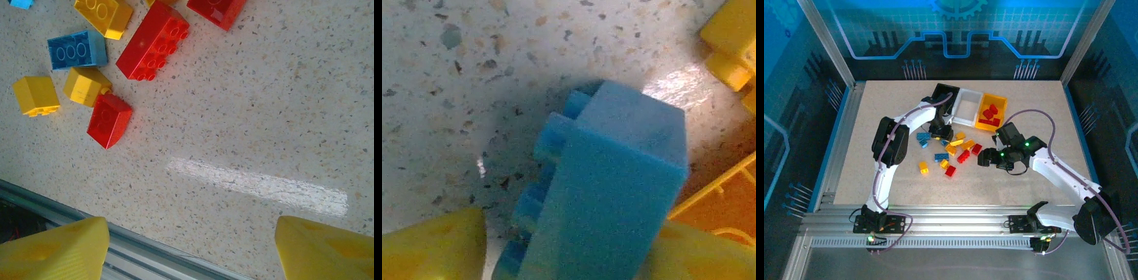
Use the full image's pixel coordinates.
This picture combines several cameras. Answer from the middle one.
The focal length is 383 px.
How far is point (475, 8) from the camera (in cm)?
7.7
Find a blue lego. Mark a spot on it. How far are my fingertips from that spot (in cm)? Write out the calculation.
Where the fingertips would meet: pixel (554, 231), depth: about 9.3 cm
Blue lego: pixel (613, 190), depth: about 6.9 cm
Forward = object depth - fingertip depth = 6.9 - 9.3 = -2.4 cm
Right of the fingertips: about 1.0 cm
Down from the fingertips: about -1.6 cm
Distance = sqrt(forward^2 + right^2 + down^2) = sqrt((-2.4)^2 + 1.0^2 + (-1.6)^2) = 3.1 cm
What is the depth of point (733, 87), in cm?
8.3
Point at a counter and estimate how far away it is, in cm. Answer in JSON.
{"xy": [432, 4], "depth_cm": 7.5}
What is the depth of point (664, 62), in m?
0.090
